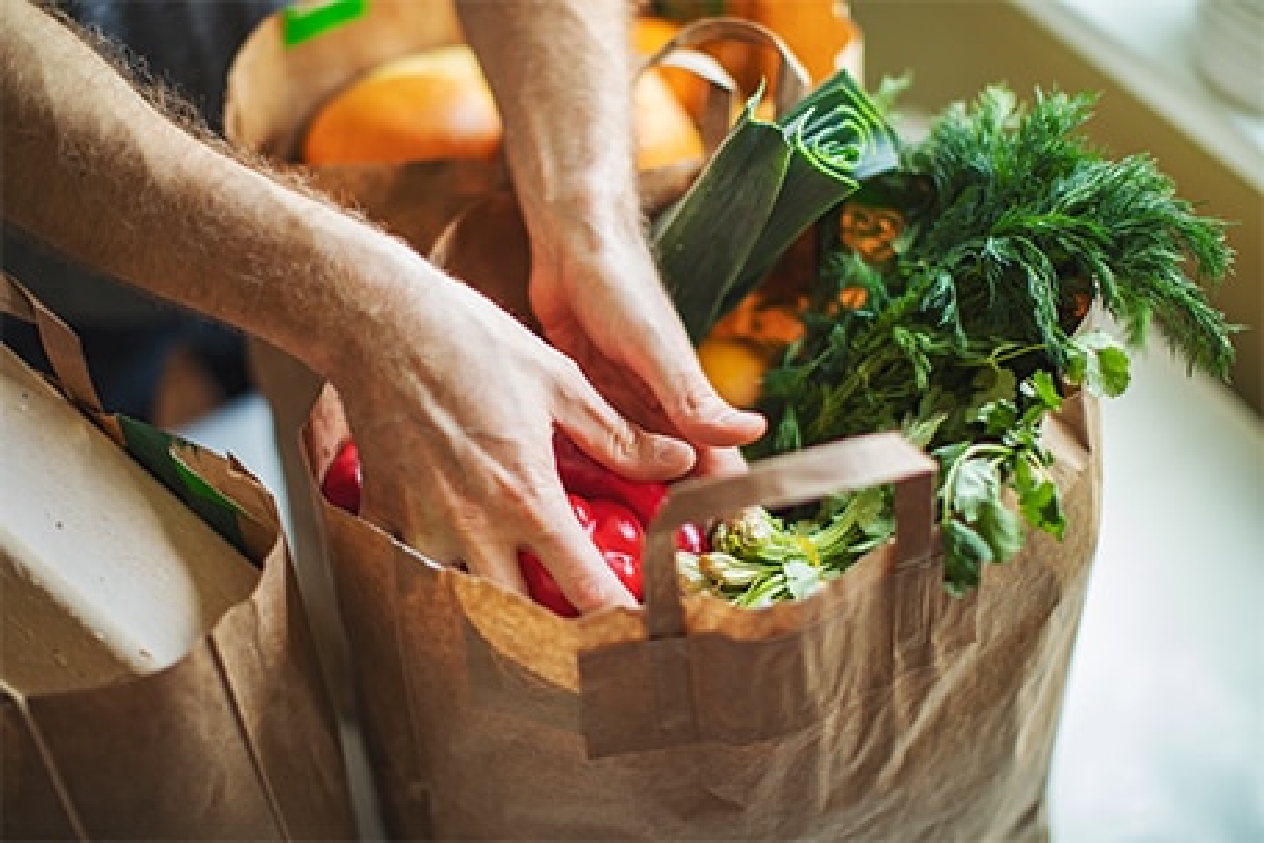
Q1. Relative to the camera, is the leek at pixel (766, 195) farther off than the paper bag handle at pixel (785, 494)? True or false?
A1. True.

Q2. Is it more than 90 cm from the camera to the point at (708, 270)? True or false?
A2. True.

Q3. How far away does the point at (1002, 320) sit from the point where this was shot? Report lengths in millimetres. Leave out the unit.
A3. 1197

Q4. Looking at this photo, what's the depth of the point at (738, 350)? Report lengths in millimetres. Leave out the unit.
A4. 1363

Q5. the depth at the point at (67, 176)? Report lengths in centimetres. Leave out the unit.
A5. 117.4

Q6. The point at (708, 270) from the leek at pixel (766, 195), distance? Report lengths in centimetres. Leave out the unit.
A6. 7.5

